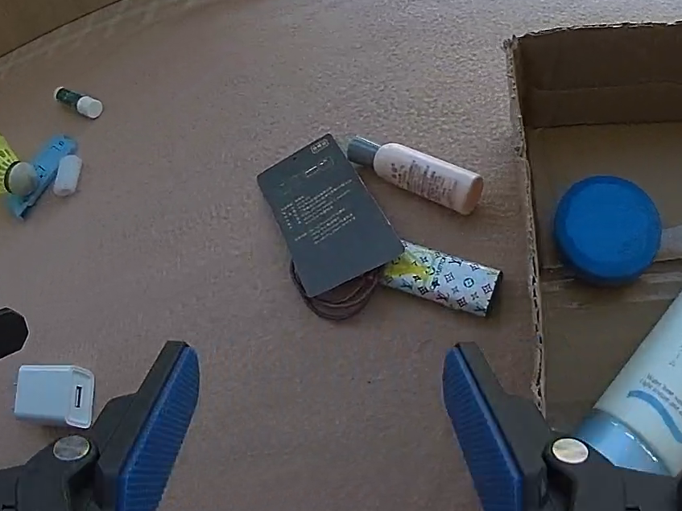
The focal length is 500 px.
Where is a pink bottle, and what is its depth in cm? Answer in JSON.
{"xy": [425, 176], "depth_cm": 23.0}
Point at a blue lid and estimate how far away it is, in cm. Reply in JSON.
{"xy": [606, 241], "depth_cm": 18.3}
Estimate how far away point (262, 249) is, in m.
0.263
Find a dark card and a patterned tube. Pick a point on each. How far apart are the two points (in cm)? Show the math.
Dark card: pixel (328, 216), depth ≈ 24.9 cm
Patterned tube: pixel (445, 285), depth ≈ 21.1 cm
Difference in the image plane ≈ 5.9 cm
Depth difference = 24.9 - 21.1 = 3.8 cm
Total distance = √(difference in the image plane² + depth difference²) = √(5.9² + 3.8²) = 7.0 cm
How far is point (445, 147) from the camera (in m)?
0.255
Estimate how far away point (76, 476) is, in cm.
6.6
